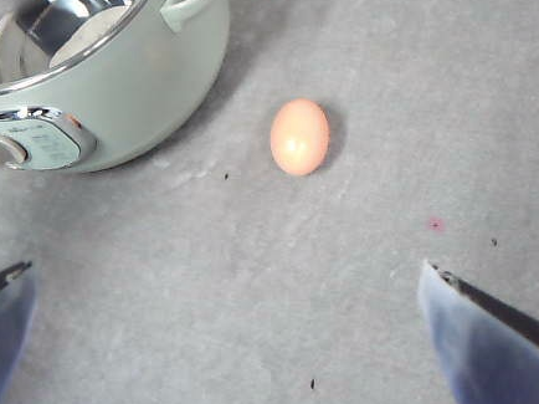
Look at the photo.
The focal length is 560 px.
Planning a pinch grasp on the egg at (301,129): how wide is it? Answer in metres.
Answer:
0.041 metres
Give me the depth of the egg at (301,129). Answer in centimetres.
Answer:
39.2 centimetres
